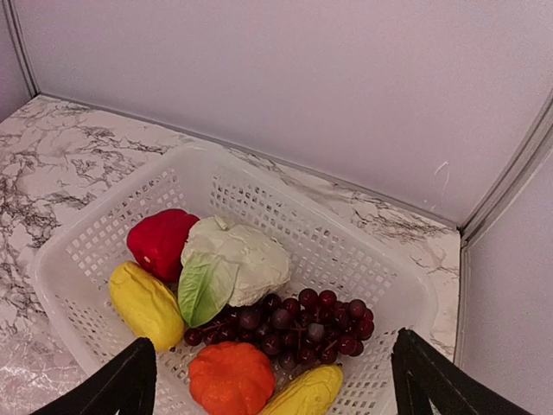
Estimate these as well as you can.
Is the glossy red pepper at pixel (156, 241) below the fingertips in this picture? No.
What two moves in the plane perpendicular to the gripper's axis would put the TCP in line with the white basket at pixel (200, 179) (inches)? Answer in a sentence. The in-plane displacement from the gripper axis to the white basket at pixel (200, 179) amounts to 3.5 in to the left and 1.9 in down.
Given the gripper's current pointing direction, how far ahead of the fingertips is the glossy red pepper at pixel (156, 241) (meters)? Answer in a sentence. Along the tool axis, the glossy red pepper at pixel (156, 241) sits beyond the tool tip by 0.194 m.
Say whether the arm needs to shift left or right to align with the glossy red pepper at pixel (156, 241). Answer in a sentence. The lateral correction needed for the glossy red pepper at pixel (156, 241) is to the left.
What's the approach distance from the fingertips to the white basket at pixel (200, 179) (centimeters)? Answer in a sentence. Depth-wise, along the approach, the white basket at pixel (200, 179) lies in front of the fingers by 29.4 cm.
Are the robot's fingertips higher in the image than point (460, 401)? Yes.
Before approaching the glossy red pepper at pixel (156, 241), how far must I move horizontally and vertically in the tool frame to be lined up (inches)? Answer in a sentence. Aligning the claw with the glossy red pepper at pixel (156, 241) in the tool frame takes 4.7 in to the left and 3.1 in down.
